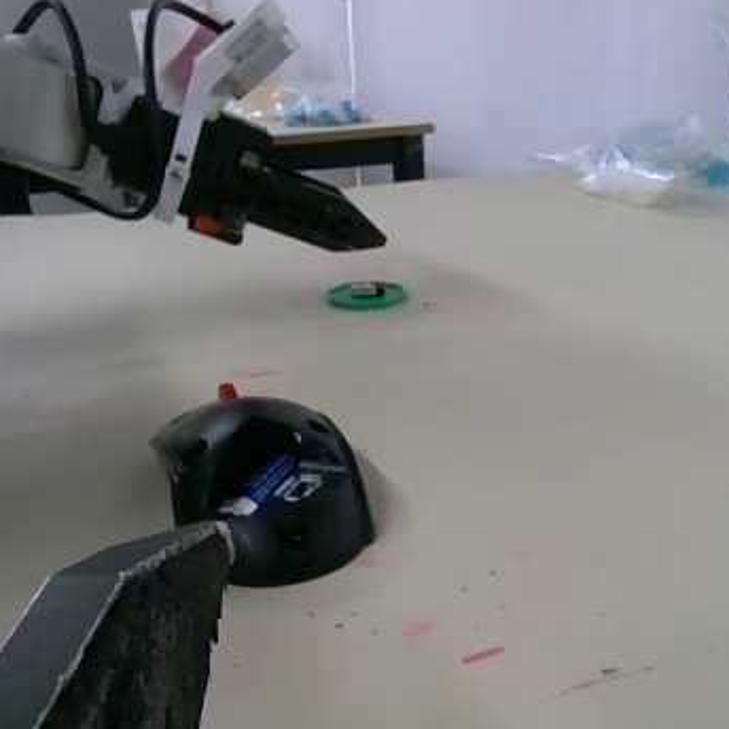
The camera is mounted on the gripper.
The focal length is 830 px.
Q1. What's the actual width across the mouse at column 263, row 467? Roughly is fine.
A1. about 6 centimetres

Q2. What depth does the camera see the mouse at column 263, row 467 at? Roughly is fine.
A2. about 26 centimetres

